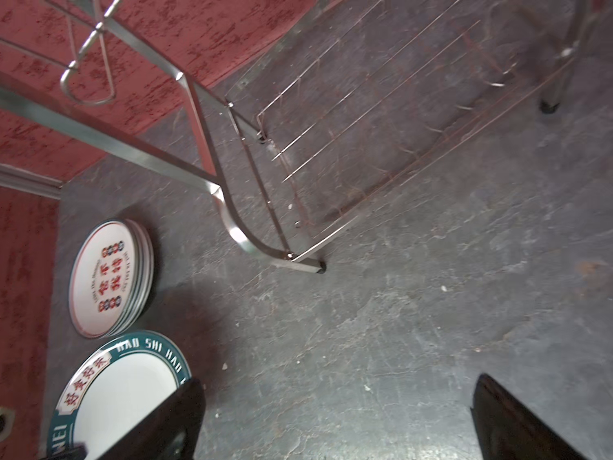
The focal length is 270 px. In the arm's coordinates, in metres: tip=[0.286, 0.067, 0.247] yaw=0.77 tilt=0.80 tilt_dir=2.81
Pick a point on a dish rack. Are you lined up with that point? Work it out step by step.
Dish rack: at (400, 89)
Where the gripper would land if lowered vertically: (424, 338)
Gap right in the image ≈ -0.012 m
Gap up in the image ≈ 0.298 m
Image right, in the arm's axes = (cos(yaw), sin(yaw)) = (cos(0.77), sin(0.77)) = (0.718, 0.696)
Image up, in the arm's axes = (-sin(yaw), cos(yaw)) = (-0.696, 0.718)
Move = gap right · image right + gap up · image up = -0.012 · (0.718, 0.696) + 0.298 · (-0.696, 0.718) = (-0.216, 0.206) m
Goal = tip + move = (0.286, 0.067) + (-0.216, 0.206) = (0.070, 0.273) m
Length of the move = √((-0.216)² + 0.206²) = 0.298 m
Lined up (within 0.02 m)? 0.298 ≥ 0.02, so no
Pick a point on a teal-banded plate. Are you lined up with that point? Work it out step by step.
Teal-banded plate: at (136, 370)
Where the gripper would land if lowered vertically: (424, 338)
Gap right in the image ≈ -0.350 m
Gap up in the image ≈ -0.046 m
Image right, in the arm's axes = (cos(yaw), sin(yaw)) = (cos(0.77), sin(0.77)) = (0.718, 0.696)
Image up, in the arm's axes = (-sin(yaw), cos(yaw)) = (-0.696, 0.718)
Move = gap right · image right + gap up · image up = -0.350 · (0.718, 0.696) + (-0.046) · (-0.696, 0.718) = (-0.219, -0.277) m
Goal = tip + move = (0.286, 0.067) + (-0.219, -0.277) = (0.067, -0.210) m
Length of the move = √((-0.219)² + (-0.277)²) = 0.353 m
Lined up (within 0.02 m)? 0.353 ≥ 0.02, so no
